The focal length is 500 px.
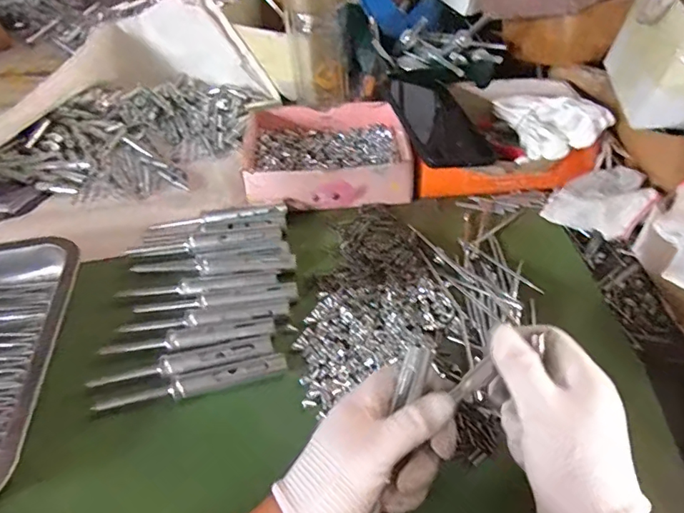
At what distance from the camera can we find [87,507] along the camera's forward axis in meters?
0.358

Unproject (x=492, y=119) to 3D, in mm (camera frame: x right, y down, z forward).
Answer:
(186, -168, 599)

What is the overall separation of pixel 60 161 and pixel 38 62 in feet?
1.132

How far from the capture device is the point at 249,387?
39.4 cm

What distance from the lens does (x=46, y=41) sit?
2.870 ft

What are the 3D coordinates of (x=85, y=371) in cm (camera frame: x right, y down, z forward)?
(-20.6, 9.3, 41.3)

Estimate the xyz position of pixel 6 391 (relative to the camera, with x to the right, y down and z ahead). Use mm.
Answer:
(-268, 108, 414)

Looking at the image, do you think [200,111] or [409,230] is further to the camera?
[200,111]

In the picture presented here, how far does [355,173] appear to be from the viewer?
49.4cm

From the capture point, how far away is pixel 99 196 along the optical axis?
23.07 inches

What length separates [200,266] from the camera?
46.8 centimetres

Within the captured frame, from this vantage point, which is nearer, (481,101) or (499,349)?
(499,349)

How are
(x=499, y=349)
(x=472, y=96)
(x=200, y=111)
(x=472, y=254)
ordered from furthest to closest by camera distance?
1. (x=200, y=111)
2. (x=472, y=96)
3. (x=472, y=254)
4. (x=499, y=349)

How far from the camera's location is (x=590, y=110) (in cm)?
45.2

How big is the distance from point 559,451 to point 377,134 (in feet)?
1.407

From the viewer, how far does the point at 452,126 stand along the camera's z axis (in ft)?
2.093

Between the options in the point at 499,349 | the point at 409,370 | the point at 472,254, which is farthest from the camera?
the point at 472,254

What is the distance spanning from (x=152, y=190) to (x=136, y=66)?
0.237 m

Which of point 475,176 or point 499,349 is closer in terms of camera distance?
point 499,349

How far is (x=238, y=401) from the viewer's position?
0.391 metres

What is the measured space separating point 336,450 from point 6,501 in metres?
0.244

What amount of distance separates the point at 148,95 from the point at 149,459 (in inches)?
19.33

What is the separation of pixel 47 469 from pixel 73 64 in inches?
19.49
